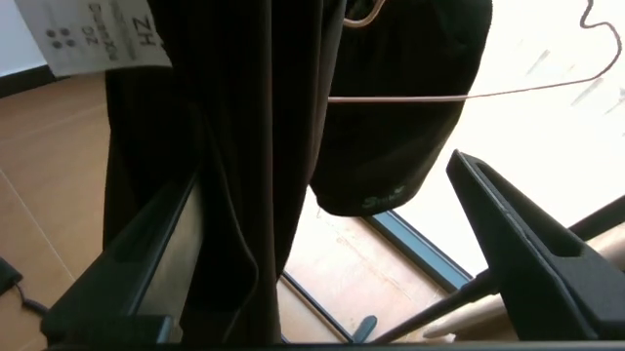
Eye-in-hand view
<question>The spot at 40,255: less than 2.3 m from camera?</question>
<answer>yes</answer>
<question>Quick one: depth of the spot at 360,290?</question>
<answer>1.26 m, roughly.</answer>
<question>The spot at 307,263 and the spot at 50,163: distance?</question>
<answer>Straight line: 1.08 m.</answer>
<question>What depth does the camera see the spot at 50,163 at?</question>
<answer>Its depth is about 1.22 m.</answer>
